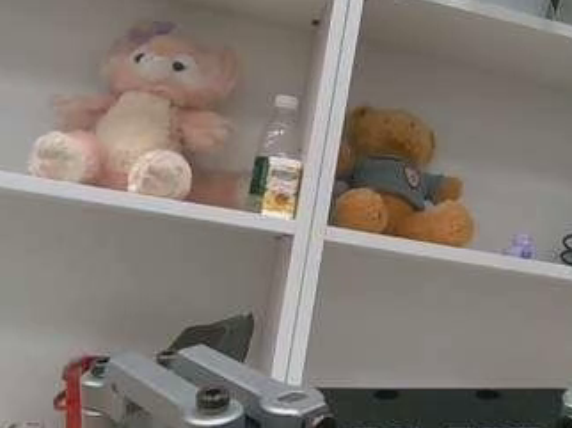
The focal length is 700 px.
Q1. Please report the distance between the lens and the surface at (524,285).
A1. 45.4 inches

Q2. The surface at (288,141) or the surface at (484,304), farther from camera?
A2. The surface at (484,304)

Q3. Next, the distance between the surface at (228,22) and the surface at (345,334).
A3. 21.2 inches

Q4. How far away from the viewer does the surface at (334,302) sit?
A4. 44.4 inches

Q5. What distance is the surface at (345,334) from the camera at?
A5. 44.3 inches

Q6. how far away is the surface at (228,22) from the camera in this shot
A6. 44.5 inches

